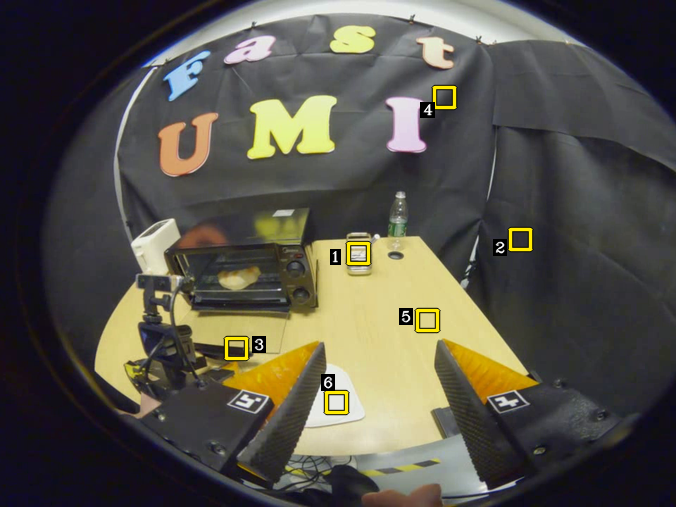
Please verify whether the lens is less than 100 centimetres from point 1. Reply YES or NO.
YES
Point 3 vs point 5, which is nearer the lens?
Point 3
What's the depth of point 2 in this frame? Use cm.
71.3 centimetres
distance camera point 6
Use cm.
27.6 centimetres
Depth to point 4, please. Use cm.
70.0 centimetres
